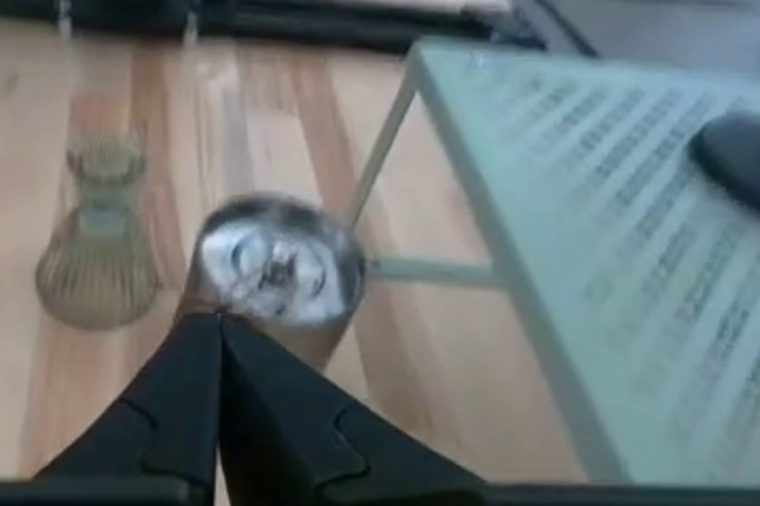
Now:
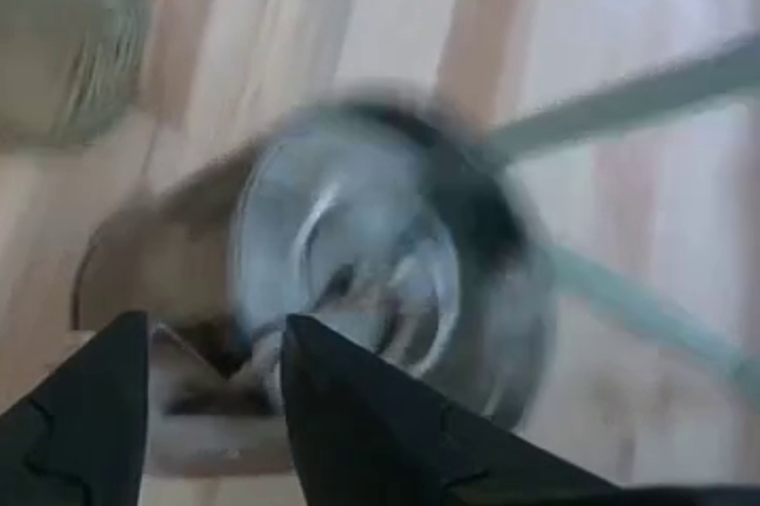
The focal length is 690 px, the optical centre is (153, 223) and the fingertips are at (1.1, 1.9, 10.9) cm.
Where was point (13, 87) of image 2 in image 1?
[97, 298]
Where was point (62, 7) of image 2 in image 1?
[105, 249]
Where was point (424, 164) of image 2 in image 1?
[271, 217]
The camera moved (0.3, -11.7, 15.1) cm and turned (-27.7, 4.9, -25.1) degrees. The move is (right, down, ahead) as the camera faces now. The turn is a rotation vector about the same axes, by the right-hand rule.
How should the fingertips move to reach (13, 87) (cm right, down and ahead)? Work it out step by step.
Same point in image 1: (97, 298)
Lens distortion: small
Without the rotation = (97, 298) rotated by (27.7, -4.9, 25.1) degrees = (80, -88)
Disparity in y = -88 - 87 = -175 px
Pixels from centre = -88 - 223 = -311 px
Depth = (focal length × move down - pixels from centre × move ahead) / disparity = (690 × (-11.7) - (-311) × 15.1) / (-175) = (-8073 - (-4696.1)) / (-175) = -3376.9 / (-175) = 19.3 cm
Right of the camera = (x - centre x) × depth / focal length = (13 - 153) × 19.3 / 690 = -3.9 cm
Down from the camera = (y - centre y) × depth / focal length = (87 - 223) × 19.3 / 690 = -3.8 cm
From the fingertips = (right, down, depth) - fingertips = (-3.9, -3.8, 19.3) - (1.1, 1.9, 10.9) = (-5.0, -5.7, 8.4) cm
Would closing now pinch that exact spot? no
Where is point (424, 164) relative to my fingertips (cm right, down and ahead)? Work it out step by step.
Same point in image 1: (271, 217)
Lens distortion: small
Without the rotation = (271, 217) rotated by (27.7, -4.9, 25.1) degrees = (290, -86)
Disparity in y = -86 - 164 = -250 px
Pixels from centre = -86 - 223 = -309 px
Depth = (focal length × move down - pixels from centre × move ahead) / disparity = (690 × (-11.7) - (-309) × 15.1) / (-250) = (-8073 - (-4665.9)) / (-250) = -3407.1 / (-250) = 13.6 cm
Right of the camera = (x - centre x) × depth / focal length = (424 - 153) × 13.6 / 690 = 5.3 cm
Down from the camera = (y - centre y) × depth / focal length = (164 - 223) × 13.6 / 690 = -1.2 cm
From the fingertips = (right, down, depth) - fingertips = (5.3, -1.2, 13.6) - (1.1, 1.9, 10.9) = (4.2, -3.1, 2.7) cm
Would closing now pinch that exact spot? no
